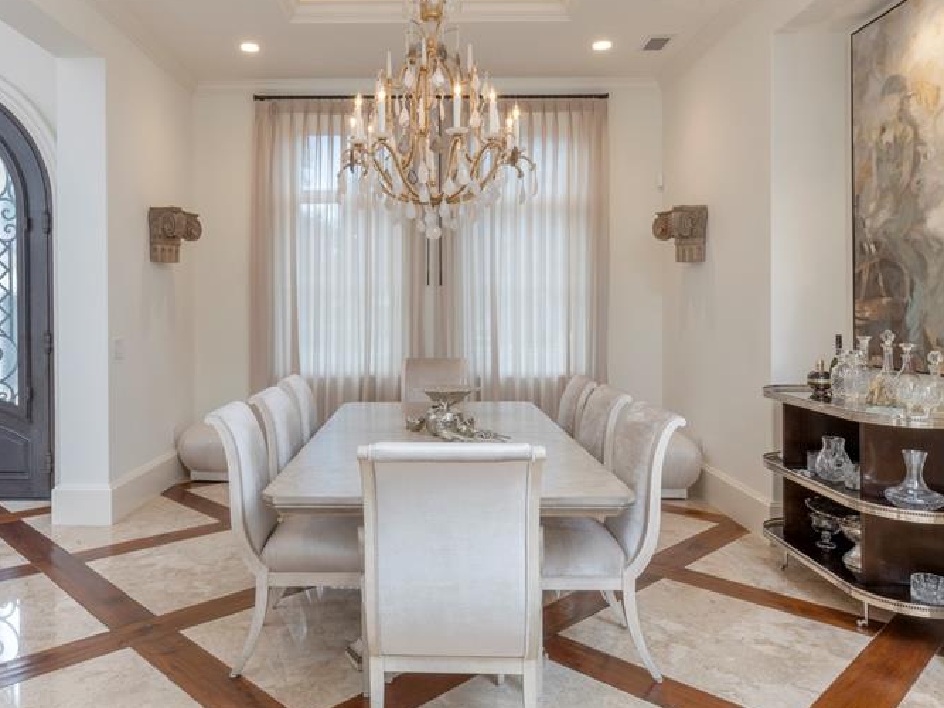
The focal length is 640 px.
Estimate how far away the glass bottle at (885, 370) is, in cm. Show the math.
Edges: (887, 329), (884, 406)
True span ≈ 35.0 cm
Span in pixels = sqrt((887 - 884)^2 + (406 - 329)^2) = 77 px
Distance from the camera = focal length * true span / span in pixels = 640 * 35.0 / 77 = 290.9 cm
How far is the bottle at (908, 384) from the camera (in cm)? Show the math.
Edges: (905, 342), (908, 417)
True span ≈ 32.2 cm
Span in pixels = sqrt((908 - 905)^2 + (417 - 342)^2) = 75 px
Distance from the camera = focal length * true span / span in pixels = 640 * 32.2 / 75 = 274.8 cm
